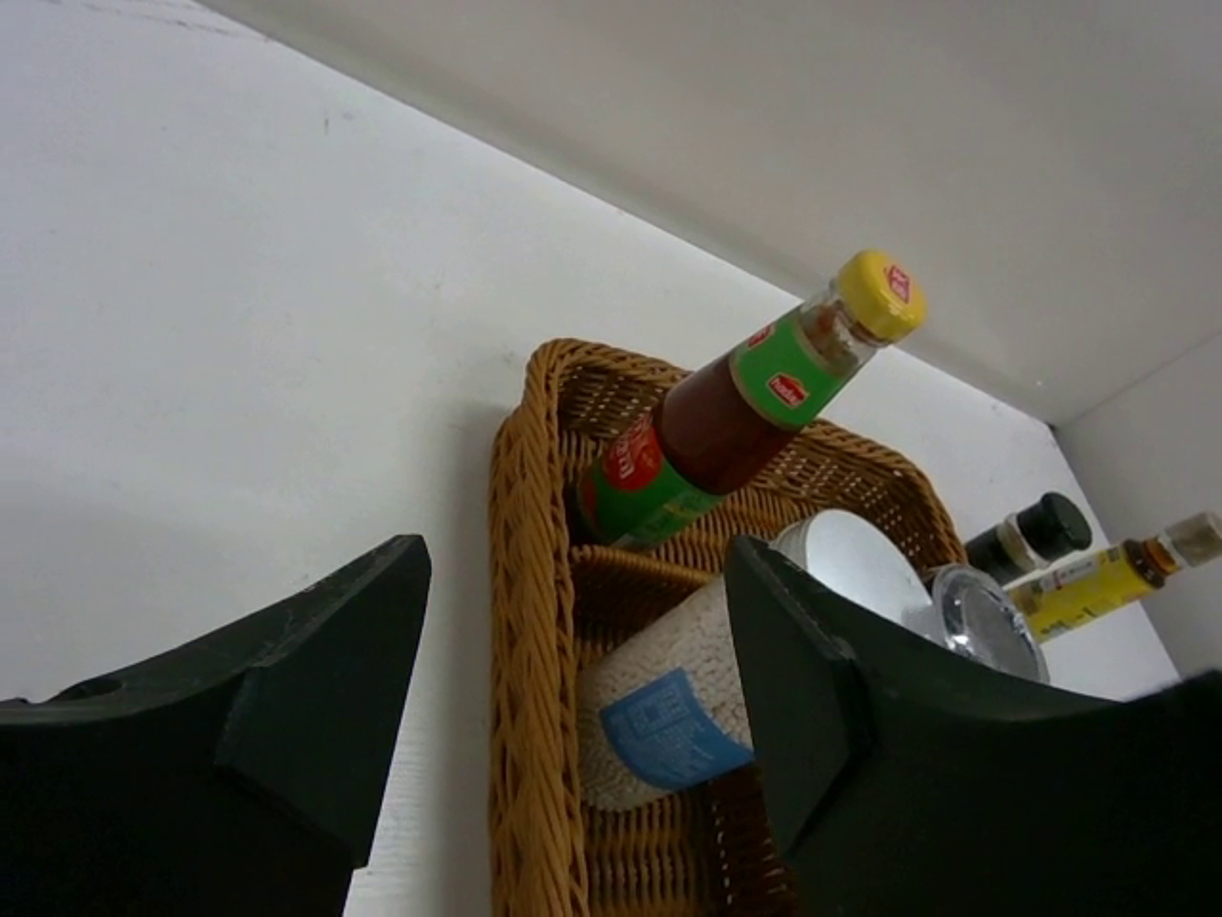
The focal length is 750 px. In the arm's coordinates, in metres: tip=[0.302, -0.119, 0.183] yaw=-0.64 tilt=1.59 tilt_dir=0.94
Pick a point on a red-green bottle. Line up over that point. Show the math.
Red-green bottle: at (726, 411)
Going straight down, the gripper lands at: (330, 788)
Offset right in the image ≈ 0.089 m
Offset up in the image ≈ 0.121 m
Image right, in the arm's axes = (cos(yaw), sin(yaw)) = (cos(-0.64), sin(-0.64)) = (0.802, -0.597)
Image up, in the arm's axes = (-sin(yaw), cos(yaw)) = (0.597, 0.802)
Move = offset right × image right + offset up × image up = 0.089 × (0.802, -0.597) + 0.121 × (0.597, 0.802) = (0.144, 0.044) m
Target = tip + move = (0.302, -0.119) + (0.144, 0.044) = (0.446, -0.075) m
Length of the move = √(0.144² + 0.044²) = 0.151 m
Lined up already (within 0.02 m)? 0.151 ≥ 0.02, so no
